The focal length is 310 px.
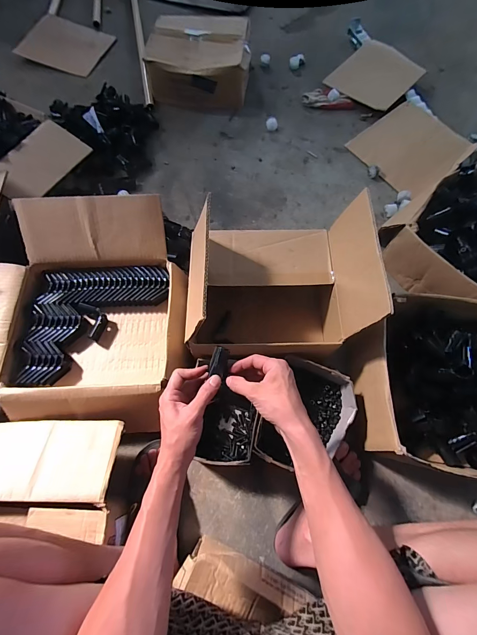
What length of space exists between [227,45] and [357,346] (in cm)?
102.6

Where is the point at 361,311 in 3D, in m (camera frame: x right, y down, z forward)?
(0.223, -0.010, 0.560)

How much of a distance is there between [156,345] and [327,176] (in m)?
0.73

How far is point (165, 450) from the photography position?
16.13 inches

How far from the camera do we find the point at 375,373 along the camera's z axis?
0.61 m

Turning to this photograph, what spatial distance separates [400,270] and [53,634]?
872 mm

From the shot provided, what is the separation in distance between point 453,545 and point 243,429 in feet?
1.29

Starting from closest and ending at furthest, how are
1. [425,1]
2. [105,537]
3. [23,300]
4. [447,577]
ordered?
[447,577] < [105,537] < [23,300] < [425,1]

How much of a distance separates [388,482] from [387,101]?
113.2 cm

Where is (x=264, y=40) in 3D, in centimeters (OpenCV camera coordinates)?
(10.2, -108.1, 120.8)

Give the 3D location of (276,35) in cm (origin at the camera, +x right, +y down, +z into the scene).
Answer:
(14.9, -111.2, 121.8)

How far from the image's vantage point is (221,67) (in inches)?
38.20

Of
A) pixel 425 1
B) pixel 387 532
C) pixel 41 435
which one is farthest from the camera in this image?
pixel 425 1

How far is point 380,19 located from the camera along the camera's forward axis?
124.6 centimetres

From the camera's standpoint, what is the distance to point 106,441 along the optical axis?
0.56 m

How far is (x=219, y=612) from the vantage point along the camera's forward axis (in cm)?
40.5

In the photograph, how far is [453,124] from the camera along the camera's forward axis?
3.334 feet

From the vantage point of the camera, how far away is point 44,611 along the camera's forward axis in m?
0.29

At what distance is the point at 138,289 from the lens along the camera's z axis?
2.299ft

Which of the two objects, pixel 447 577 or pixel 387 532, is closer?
pixel 447 577

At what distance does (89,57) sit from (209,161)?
687 millimetres

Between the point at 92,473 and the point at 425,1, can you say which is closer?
the point at 92,473

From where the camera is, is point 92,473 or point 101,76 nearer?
point 92,473
